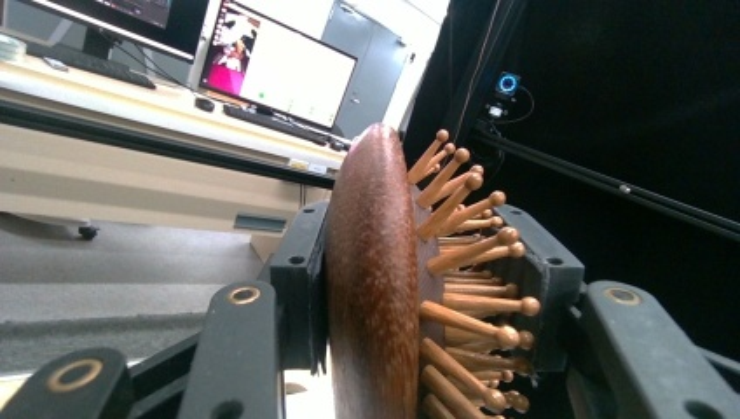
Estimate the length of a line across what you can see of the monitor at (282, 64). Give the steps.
Real size ≈ 59.1 cm
Edge pixels: (212, 40), (346, 86)
Apparent size = √((346 - 212)² + (86 - 40)²) = 142 px
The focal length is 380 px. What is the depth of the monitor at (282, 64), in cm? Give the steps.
Depth = focal length × real size / apparent size = 380 × 59.1 / 142 = 158.2 cm
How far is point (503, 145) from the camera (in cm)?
137.0
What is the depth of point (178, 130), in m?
1.14
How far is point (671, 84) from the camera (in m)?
1.03
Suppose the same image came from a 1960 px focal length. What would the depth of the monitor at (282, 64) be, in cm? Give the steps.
Depth = focal length × real size / apparent size = 1960 × 59.1 / 142 = 815.7 cm
